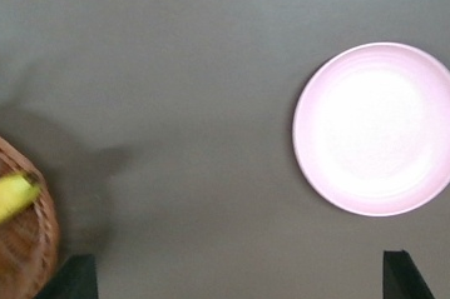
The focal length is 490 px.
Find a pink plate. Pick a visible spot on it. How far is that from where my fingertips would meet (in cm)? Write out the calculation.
Where the fingertips would meet: pixel (240, 260), depth ≈ 16.4 cm
Pink plate: pixel (382, 120), depth ≈ 55.7 cm
Ahead = object depth − fingertip depth = 55.7 − 16.4 = 39.3 cm
Right of the fingertips ≈ 13.7 cm
Down from the fingertips ≈ -1.8 cm
Total distance = √(ahead² + right² + down²) = √(39.3² + 13.7² + (-1.8)²) = 41.7 cm
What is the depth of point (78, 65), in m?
0.54
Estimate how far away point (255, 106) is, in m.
0.55
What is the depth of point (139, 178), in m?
0.55
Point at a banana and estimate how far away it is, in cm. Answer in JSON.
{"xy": [0, 200], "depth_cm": 44.6}
